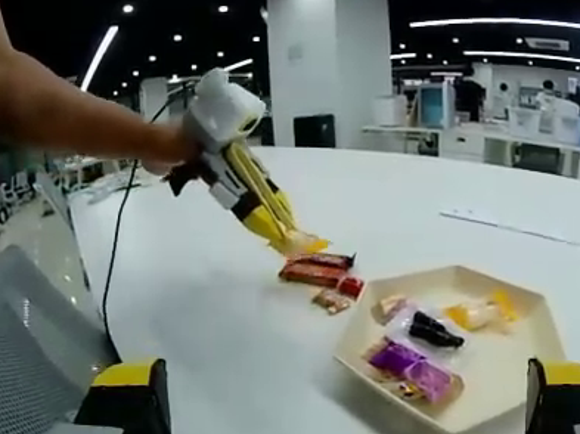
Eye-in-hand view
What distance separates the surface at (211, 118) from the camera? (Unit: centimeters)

32.0

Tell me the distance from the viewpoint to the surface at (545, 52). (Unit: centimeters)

384.0

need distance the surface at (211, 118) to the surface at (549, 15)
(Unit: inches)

215.7

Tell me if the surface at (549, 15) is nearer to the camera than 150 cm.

no

